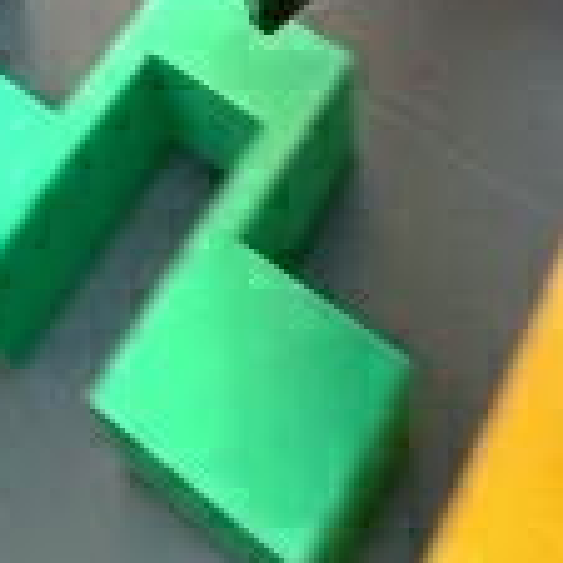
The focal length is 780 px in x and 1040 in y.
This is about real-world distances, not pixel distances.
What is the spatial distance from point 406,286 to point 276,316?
50mm

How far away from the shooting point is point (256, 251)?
0.689 feet

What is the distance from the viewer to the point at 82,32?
10.96 inches

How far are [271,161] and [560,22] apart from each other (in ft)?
0.384

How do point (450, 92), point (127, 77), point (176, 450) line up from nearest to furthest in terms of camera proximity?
point (176, 450), point (127, 77), point (450, 92)

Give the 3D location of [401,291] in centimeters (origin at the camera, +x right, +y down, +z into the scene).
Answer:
(3.5, 0.2, 22.2)

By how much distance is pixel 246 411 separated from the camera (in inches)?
7.07

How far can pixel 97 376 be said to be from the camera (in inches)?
8.79

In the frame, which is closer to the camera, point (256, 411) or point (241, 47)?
point (256, 411)

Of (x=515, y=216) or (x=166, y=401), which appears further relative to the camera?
(x=515, y=216)

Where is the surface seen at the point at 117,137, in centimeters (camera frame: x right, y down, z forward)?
(-4.6, -3.1, 23.0)

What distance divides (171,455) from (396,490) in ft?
0.192

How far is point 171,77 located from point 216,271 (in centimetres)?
5.7

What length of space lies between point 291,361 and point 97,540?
0.063m

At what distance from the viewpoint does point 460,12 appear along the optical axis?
0.263 meters

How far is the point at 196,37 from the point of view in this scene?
229 mm

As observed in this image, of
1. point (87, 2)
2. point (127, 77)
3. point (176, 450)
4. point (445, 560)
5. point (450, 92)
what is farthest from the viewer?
point (87, 2)

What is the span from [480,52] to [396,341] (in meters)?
0.087

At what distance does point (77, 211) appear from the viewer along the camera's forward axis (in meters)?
0.227

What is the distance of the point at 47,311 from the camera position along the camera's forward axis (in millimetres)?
231

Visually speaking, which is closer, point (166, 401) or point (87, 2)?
point (166, 401)

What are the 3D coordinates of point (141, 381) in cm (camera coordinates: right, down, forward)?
(-3.2, 1.7, 18.6)

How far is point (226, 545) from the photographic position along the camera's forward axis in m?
0.193
